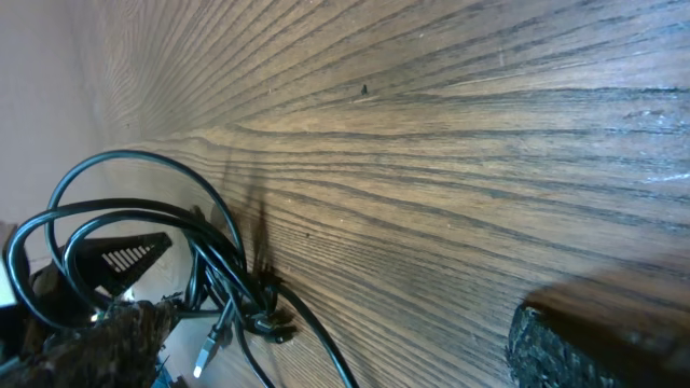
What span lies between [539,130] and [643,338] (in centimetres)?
5.1

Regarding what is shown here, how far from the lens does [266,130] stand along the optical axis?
0.19 metres

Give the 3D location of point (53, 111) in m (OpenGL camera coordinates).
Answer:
(-0.620, 0.173, -0.745)

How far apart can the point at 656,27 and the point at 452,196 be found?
5.8 centimetres

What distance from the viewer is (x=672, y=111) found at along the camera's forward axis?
2.58 inches

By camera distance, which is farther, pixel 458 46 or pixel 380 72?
pixel 380 72

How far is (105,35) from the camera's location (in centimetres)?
49.4

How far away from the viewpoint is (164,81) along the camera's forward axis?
310 millimetres

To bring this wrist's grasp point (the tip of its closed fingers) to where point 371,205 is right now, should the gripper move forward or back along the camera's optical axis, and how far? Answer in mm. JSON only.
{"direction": "forward", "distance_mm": 40}

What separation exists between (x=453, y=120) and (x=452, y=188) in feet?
0.07

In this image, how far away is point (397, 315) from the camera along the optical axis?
0.445ft

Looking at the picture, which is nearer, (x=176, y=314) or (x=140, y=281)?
(x=176, y=314)

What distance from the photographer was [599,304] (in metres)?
0.08

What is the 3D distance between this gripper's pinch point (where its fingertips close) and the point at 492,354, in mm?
49

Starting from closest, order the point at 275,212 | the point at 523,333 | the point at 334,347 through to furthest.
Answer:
the point at 523,333 < the point at 334,347 < the point at 275,212

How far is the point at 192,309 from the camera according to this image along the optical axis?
10.03 inches

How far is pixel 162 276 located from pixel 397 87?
50.8cm

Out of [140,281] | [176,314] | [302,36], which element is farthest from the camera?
[140,281]

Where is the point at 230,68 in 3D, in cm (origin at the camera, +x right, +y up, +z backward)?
(-6.6, 7.2, -20.5)

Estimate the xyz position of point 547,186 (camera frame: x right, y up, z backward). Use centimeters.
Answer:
(5.0, 0.1, -8.5)

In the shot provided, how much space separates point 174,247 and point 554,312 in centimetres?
40.8

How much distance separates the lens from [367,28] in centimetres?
11.9

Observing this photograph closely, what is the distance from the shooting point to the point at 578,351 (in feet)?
0.23

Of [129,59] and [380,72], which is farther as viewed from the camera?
[129,59]

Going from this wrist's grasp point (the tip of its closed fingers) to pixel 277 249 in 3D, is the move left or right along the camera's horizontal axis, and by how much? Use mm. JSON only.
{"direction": "left", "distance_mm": 37}

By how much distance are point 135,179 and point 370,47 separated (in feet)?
1.70

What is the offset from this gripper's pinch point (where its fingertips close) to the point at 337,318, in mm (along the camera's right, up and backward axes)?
(-2, -26, -73)
